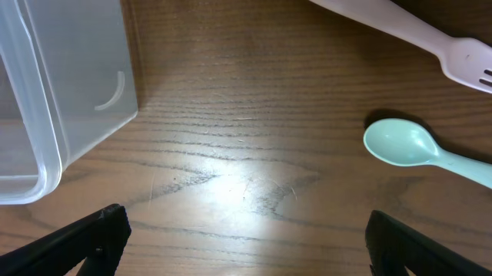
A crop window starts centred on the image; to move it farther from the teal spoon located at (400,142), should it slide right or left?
left

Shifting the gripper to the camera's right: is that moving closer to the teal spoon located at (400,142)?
yes

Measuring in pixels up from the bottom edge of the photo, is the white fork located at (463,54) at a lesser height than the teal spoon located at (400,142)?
no

